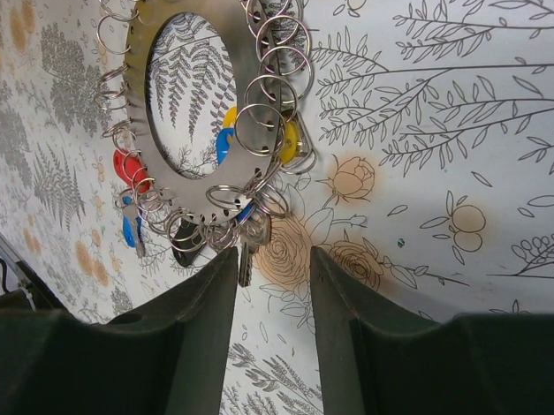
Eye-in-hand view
Along the viewing direction, how far away is pixel (33,209)? Answer: 46.0 cm.
Pixel (500,285) or pixel (335,300): which one is nearer the camera? Answer: Pixel (335,300).
Measure the straight-line distance from pixel (500,285) to pixel (448,268). Answer: 1.7 cm.
Give the depth of pixel (526,248) relative to the camera. Answer: 10.7 cm.
Is pixel (448,268) nearer to the camera than pixel (118,138), or the other way round? Answer: Pixel (448,268).
Depth estimate for pixel (309,117), please. Answer: 14.7 cm.
